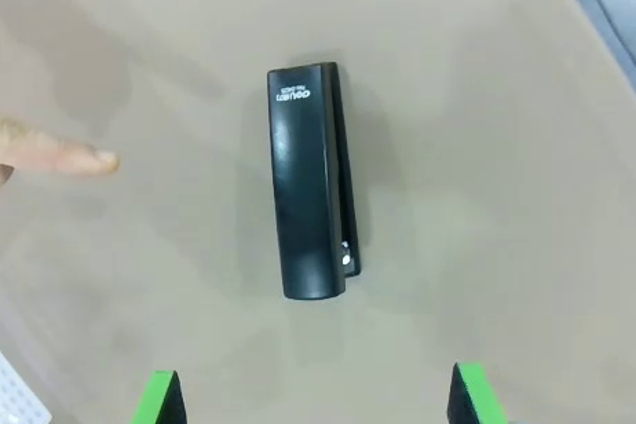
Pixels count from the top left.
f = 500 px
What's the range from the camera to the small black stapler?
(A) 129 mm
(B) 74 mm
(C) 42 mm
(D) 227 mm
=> (D) 227 mm
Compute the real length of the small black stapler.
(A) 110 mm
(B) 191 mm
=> (A) 110 mm
